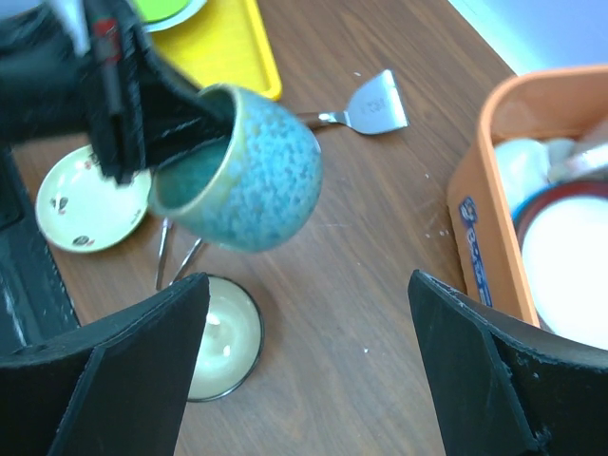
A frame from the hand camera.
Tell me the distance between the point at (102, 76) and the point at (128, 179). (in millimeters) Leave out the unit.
67

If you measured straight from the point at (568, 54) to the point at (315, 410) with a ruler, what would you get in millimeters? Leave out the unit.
577

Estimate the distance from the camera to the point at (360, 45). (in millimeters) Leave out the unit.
576

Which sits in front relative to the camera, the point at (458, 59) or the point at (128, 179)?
point at (128, 179)

